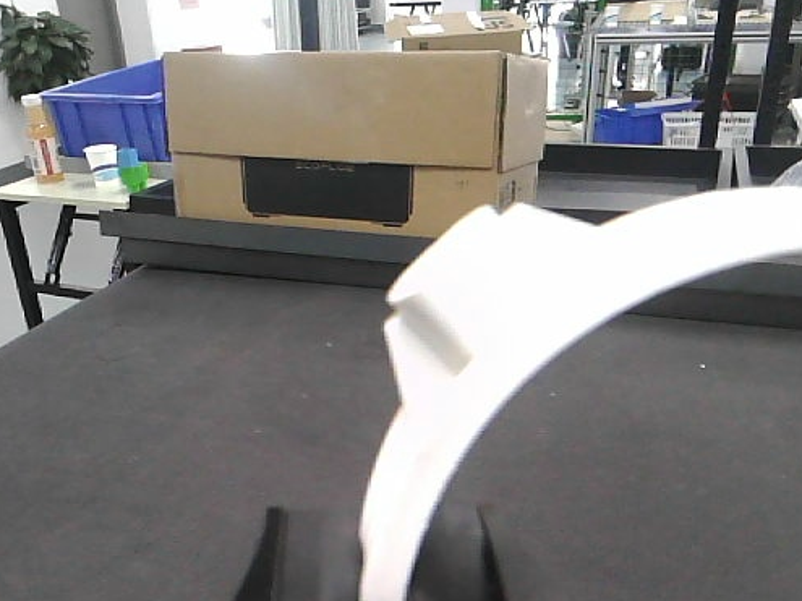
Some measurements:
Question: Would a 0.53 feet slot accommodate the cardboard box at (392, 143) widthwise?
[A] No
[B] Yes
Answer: A

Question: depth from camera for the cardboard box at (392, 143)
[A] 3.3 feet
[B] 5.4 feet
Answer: A

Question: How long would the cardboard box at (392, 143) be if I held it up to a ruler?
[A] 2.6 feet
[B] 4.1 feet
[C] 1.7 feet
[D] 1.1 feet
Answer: C

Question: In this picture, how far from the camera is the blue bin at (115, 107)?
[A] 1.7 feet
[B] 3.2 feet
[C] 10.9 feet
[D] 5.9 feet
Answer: D

